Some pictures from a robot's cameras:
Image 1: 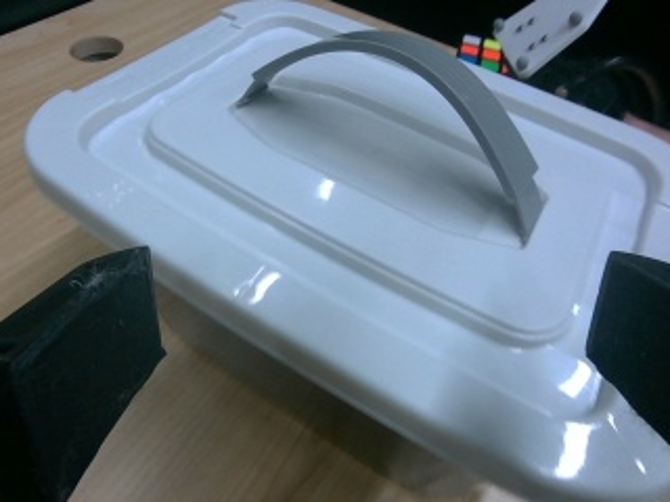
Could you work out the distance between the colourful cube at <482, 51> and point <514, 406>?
It's about 34.7 centimetres.
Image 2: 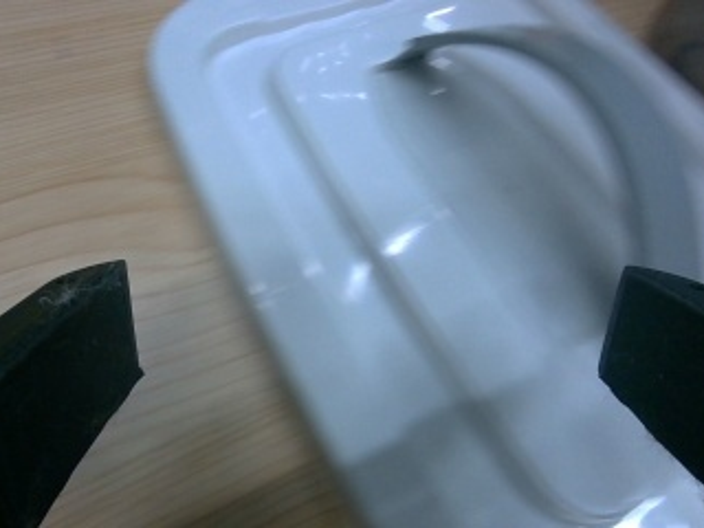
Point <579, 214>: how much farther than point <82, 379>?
9.4 centimetres.
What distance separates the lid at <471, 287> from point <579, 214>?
About 4.9 centimetres.
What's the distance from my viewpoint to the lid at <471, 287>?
About 14.5 centimetres.
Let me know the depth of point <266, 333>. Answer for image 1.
About 13.6 centimetres.
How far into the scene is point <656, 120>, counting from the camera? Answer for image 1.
Maybe 30.9 centimetres.
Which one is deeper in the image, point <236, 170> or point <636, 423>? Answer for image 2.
My answer is point <236, 170>.
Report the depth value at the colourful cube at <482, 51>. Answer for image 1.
About 38.7 centimetres from the camera.
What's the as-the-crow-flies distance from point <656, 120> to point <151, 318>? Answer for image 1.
Somewhere around 35.3 centimetres.
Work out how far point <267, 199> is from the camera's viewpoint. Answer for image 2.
Roughly 14.9 centimetres from the viewpoint.
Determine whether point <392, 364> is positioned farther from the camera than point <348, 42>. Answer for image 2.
No
